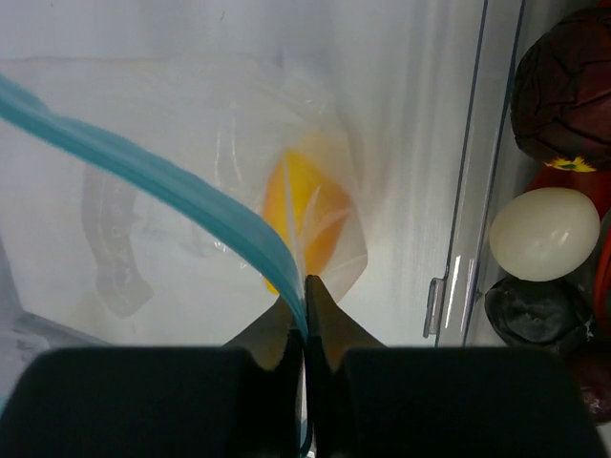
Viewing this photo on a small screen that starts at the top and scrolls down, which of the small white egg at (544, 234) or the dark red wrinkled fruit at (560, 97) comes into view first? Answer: The dark red wrinkled fruit
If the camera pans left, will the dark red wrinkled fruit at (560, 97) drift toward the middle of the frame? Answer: No
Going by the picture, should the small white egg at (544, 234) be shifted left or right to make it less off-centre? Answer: Left
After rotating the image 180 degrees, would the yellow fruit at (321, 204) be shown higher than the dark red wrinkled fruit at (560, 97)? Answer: Yes
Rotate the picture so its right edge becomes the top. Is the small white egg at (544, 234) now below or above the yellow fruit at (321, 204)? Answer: Above
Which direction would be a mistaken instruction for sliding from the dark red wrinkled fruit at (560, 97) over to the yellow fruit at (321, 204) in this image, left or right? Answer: Right
